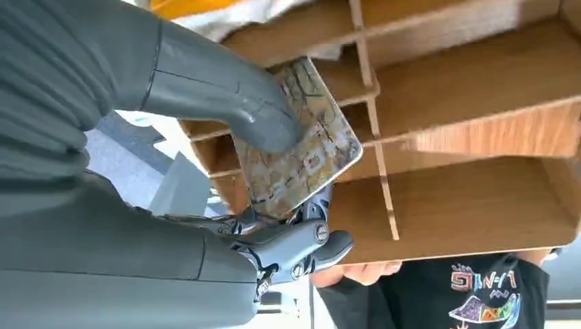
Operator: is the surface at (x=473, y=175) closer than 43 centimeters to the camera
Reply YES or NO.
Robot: YES
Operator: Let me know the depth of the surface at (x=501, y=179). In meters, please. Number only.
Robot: 0.208
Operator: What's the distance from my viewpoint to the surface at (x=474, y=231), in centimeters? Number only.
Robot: 19.7
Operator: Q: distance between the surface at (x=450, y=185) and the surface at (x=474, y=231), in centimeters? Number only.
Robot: 3.6
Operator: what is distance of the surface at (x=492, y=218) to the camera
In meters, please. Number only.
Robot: 0.197
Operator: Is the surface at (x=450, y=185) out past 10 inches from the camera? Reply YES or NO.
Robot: NO
